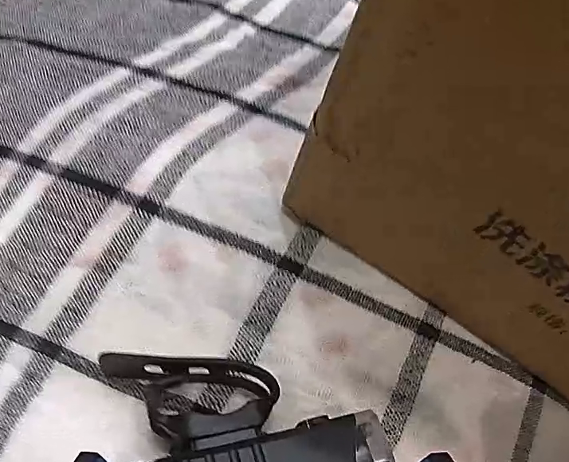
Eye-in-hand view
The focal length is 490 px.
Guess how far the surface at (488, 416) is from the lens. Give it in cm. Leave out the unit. 15.2
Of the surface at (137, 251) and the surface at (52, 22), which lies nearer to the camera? surface at (137, 251)
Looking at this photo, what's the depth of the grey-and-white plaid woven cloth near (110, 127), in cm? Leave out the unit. 17.8
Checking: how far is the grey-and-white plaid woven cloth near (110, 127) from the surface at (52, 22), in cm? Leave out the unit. 8.2
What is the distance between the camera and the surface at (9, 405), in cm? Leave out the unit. 12.2
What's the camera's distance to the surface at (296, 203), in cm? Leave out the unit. 16.4
